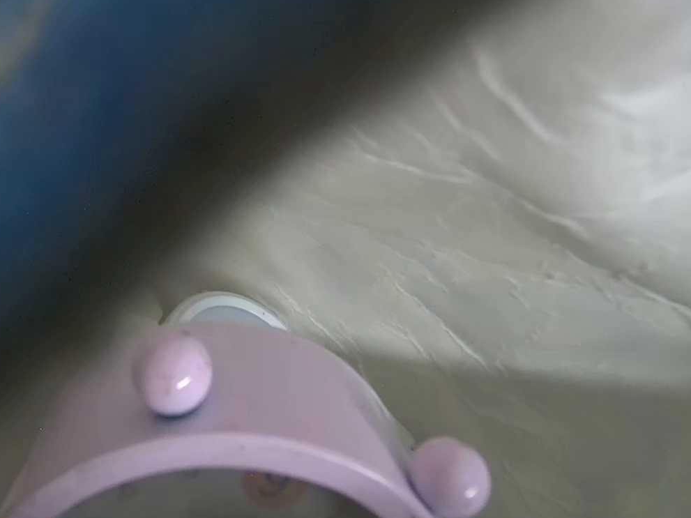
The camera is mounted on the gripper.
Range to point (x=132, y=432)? 0.058 meters from the camera.
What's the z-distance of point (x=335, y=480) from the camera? Roughly 0.064 meters.
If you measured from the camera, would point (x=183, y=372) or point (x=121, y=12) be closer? Closer: point (x=183, y=372)
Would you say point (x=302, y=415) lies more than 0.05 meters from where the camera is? Yes.
